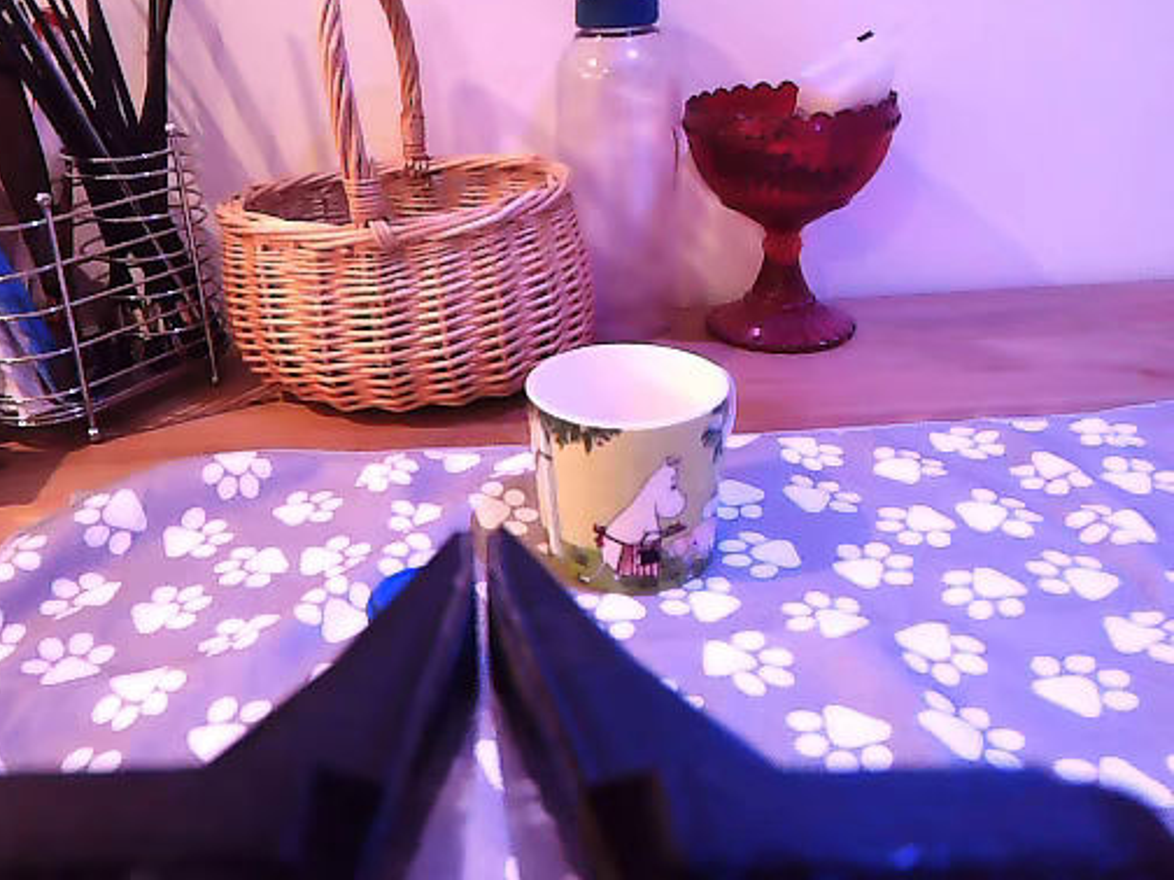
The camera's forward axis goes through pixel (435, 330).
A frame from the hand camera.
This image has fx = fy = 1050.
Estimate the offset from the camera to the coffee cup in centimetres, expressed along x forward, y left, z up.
[38.3, -7.1, -5.0]
